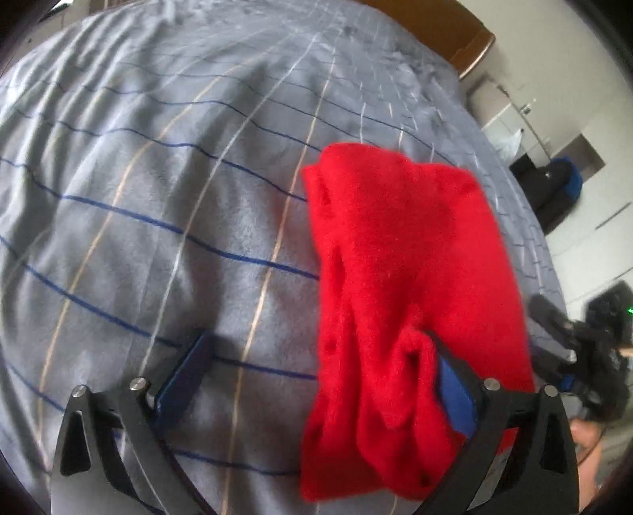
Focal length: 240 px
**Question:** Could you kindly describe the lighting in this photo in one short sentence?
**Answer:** The scene is lit well enough to see the cloth and bedding clearly.

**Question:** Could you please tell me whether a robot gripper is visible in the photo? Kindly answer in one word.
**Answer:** Yes

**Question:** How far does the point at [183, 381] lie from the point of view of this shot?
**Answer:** 6.7 centimetres

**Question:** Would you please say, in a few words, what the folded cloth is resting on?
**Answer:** A grey checked bedspread

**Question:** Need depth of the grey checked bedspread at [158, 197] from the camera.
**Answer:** 9.4 centimetres

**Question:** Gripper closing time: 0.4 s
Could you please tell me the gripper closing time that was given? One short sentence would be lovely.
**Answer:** The gripper closing time is 0.4 s.

